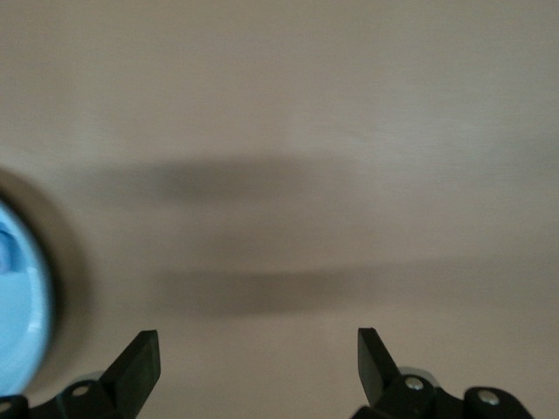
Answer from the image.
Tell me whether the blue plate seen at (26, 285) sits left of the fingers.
Yes.
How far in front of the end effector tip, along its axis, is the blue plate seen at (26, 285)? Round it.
9 centimeters.
